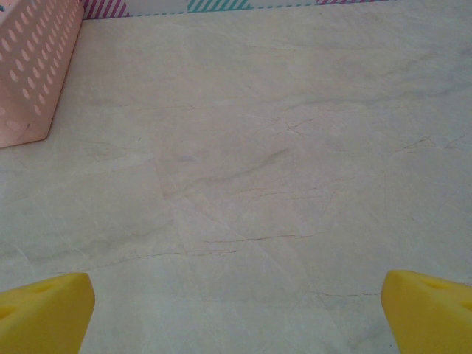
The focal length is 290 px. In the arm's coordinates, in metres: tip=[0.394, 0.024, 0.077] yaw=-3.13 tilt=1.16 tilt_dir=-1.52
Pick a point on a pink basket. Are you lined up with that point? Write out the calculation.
Pink basket: at (38, 29)
Where the gripper would land if lowered vertically: (247, 332)
Offset right in the picture ~ -0.173 m
Offset up in the picture ~ 0.232 m
Picture right, in the arm's axes = (cos(yaw), sin(yaw)) = (cos(-3.13), sin(-3.13)) = (-1.000, -0.012)
Picture up, in the arm's axes = (-sin(yaw), cos(yaw)) = (0.012, -1.000)
Move = offset right * picture right + offset up * picture up = -0.173 * (-1.000, -0.012) + 0.232 * (0.012, -1.000) = (0.176, -0.230) m
Goal = tip + move = (0.394, 0.024) + (0.176, -0.230) = (0.570, -0.206) m
Length of the move = sqrt(0.176**2 + (-0.230)**2) = 0.290 m
Lined up (within 0.02 m)? 0.290 >= 0.02, so no
